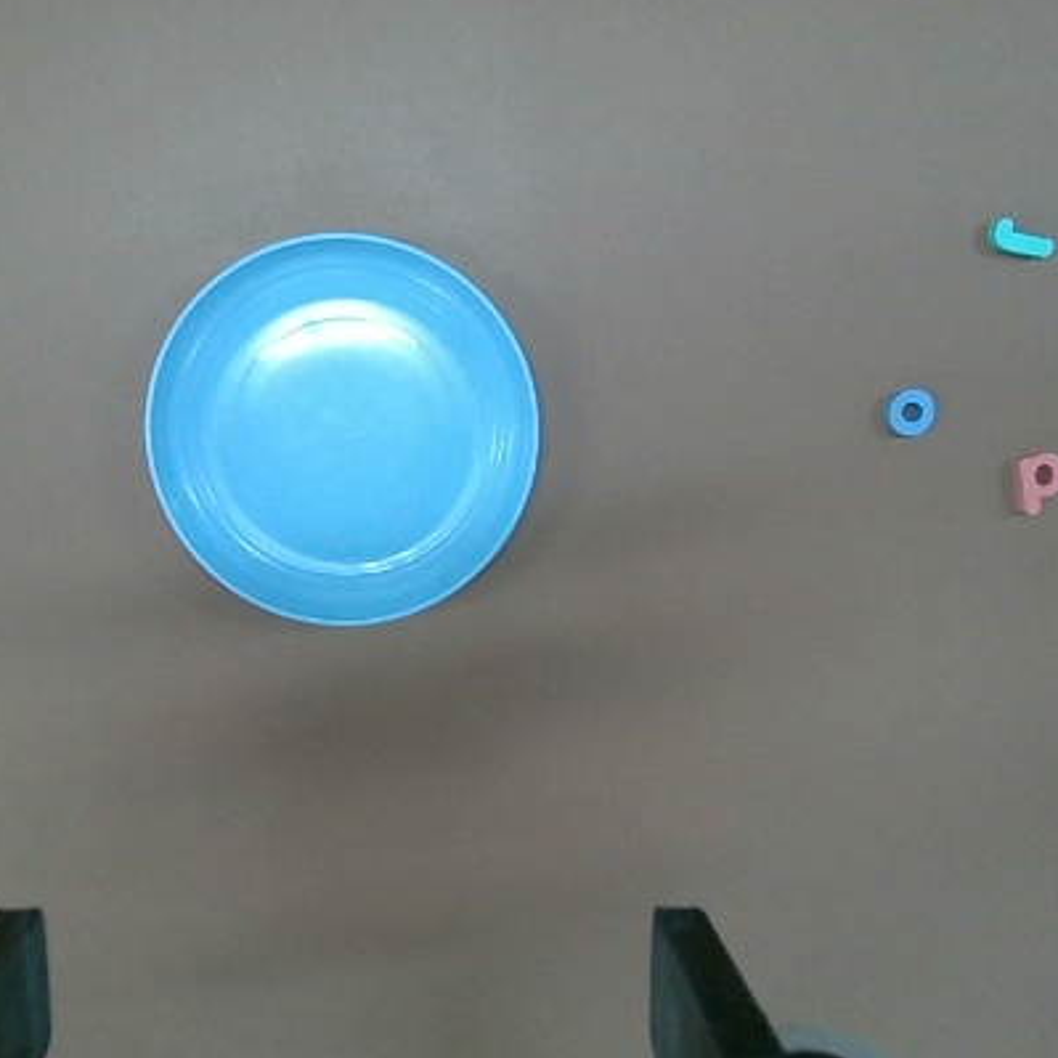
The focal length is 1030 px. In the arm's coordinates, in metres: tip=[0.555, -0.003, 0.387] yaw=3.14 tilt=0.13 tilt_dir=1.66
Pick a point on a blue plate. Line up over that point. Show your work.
Blue plate: pixel (343, 430)
Where the gripper would land: (386, 499)
Gap right in the image ≈ -0.021 m
Gap up in the image ≈ 0.037 m
Image right, in the arm's axes = (cos(yaw), sin(yaw)) = (cos(3.14), sin(3.14)) = (-1.000, 0.002)
Image up, in the arm's axes = (-sin(yaw), cos(yaw)) = (-0.002, -1.000)
Move = gap right * image right + gap up * image up = -0.021 * (-1.000, 0.002) + 0.037 * (-0.002, -1.000) = (0.021, -0.037) m
Target = tip + move = (0.555, -0.003) + (0.021, -0.037) = (0.576, -0.040) m
Distance to move = sqrt(0.021^2 + (-0.037)^2) = 0.043 m
Lined up already (within 0.02 m)? 0.043 >= 0.02, so no
